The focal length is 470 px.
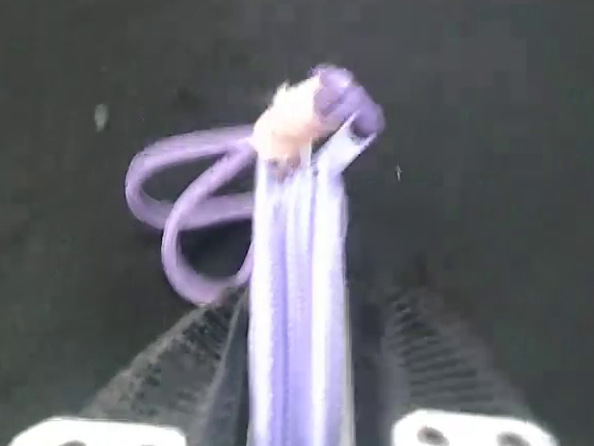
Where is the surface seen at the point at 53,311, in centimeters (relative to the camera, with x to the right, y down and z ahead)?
(-10.4, 3.8, 20.3)

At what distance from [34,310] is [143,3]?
15.7 centimetres

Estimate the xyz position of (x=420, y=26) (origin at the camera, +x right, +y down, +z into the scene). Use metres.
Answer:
(0.066, -0.106, 0.252)

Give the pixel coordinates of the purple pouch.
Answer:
[295,284]

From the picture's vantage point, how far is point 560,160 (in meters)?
0.240

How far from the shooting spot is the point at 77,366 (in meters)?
0.199

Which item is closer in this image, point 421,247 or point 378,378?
point 378,378

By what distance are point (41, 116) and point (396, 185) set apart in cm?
17.2

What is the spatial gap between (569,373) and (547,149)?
4.34 inches

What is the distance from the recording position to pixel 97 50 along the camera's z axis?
0.763ft

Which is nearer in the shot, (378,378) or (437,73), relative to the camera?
(378,378)

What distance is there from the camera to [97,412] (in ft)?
0.277

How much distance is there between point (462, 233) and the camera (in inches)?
8.91

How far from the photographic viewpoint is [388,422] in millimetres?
81

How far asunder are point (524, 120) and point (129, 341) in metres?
0.221

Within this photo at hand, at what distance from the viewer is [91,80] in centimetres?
22.9

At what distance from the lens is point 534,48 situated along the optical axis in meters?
0.255
